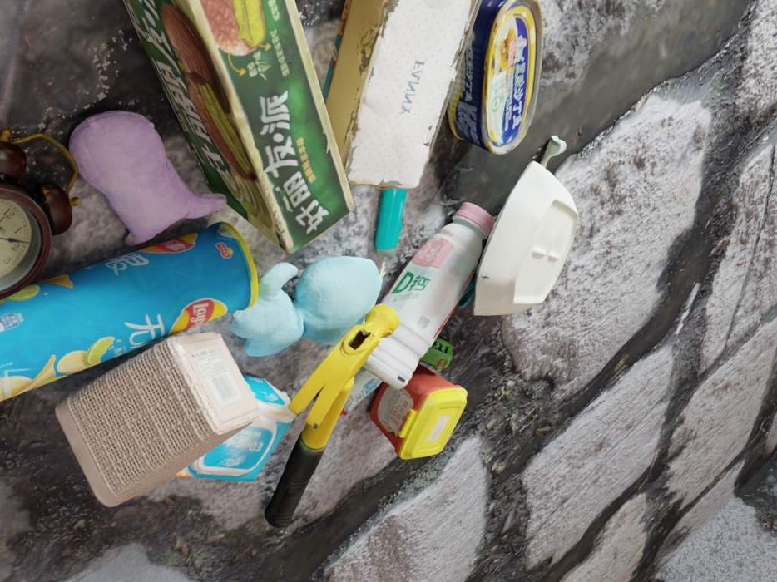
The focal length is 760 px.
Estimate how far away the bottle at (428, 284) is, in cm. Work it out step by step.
Opposite edges: (479, 206), (372, 374)
Physical size ≈ 20.1 cm
Size in the image = √((479 − 372)² + (374 − 206)²) = 199 px
Depth = focal length × physical size ÷ size in the image = 760 × 20.1 ÷ 199 = 76.8 cm
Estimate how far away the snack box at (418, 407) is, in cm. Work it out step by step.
Opposite edges: (441, 376), (398, 456)
Physical size ≈ 10.2 cm
Size in the image = √((441 − 398)² + (456 − 376)²) = 91 px
Depth = focal length × physical size ÷ size in the image = 760 × 10.2 ÷ 91 = 85.2 cm
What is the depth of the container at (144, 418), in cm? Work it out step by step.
Opposite edges: (77, 461), (239, 369)
Physical size ≈ 14.0 cm
Size in the image = √((239 − 77)² + (461 − 369)²) = 186 px
Depth = focal length × physical size ÷ size in the image = 760 × 14.0 ÷ 186 = 57.2 cm
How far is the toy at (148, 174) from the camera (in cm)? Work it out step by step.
Opposite edges: (97, 113), (174, 223)
Physical size ≈ 9.1 cm
Size in the image = √((174 − 97)² + (223 − 113)²) = 134 px
Depth = focal length × physical size ÷ size in the image = 760 × 9.1 ÷ 134 = 51.6 cm
